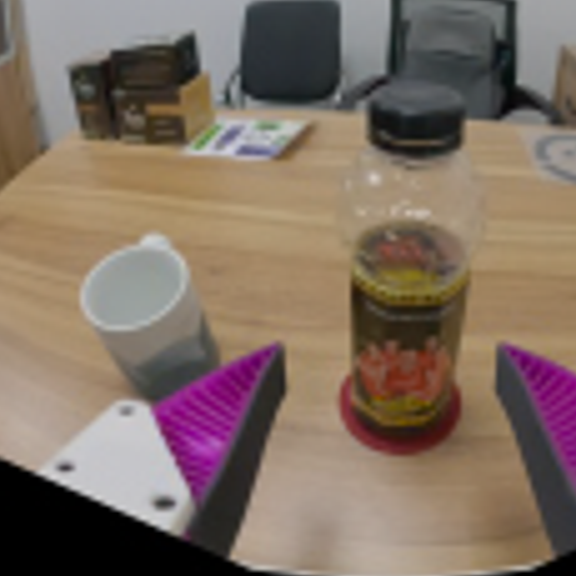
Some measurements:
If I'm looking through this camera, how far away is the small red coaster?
Approx. 27.8 cm
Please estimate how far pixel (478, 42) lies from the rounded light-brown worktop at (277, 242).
Approx. 99.7 cm
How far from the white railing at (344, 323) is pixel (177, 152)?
No white railing in view
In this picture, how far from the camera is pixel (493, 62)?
Approx. 105.4 cm
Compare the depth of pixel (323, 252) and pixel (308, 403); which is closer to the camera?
Pixel (308, 403)
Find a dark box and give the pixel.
(142, 102)
